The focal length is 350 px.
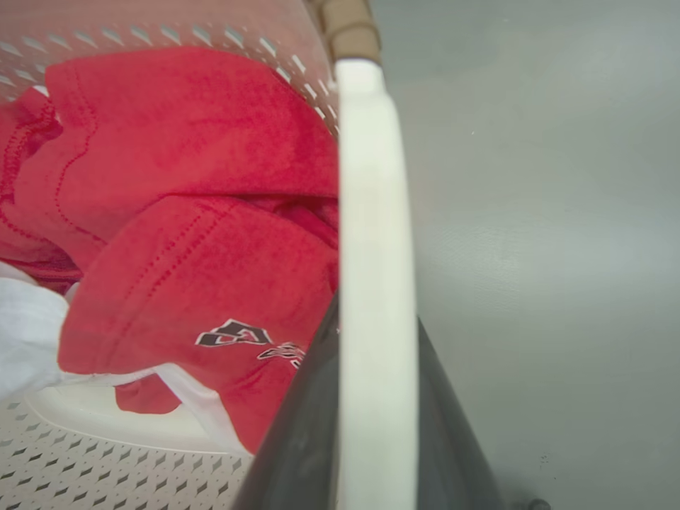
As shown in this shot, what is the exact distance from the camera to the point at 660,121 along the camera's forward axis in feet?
0.772

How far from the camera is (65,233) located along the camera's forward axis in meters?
0.137

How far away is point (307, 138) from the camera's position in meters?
0.135

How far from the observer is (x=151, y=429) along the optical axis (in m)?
0.207

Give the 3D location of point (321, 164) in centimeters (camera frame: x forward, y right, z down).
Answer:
(13.6, -0.6, -3.4)

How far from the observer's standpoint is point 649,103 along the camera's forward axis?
237mm

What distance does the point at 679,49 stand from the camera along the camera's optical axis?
0.232 m

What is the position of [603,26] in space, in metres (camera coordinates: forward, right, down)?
(0.238, 0.190, -0.167)

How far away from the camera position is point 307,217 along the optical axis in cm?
14.1

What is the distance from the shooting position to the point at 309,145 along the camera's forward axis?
5.32 inches

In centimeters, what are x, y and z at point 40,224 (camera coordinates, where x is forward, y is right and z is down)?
(13.8, -10.8, -1.1)

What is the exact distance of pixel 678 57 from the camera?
232 mm
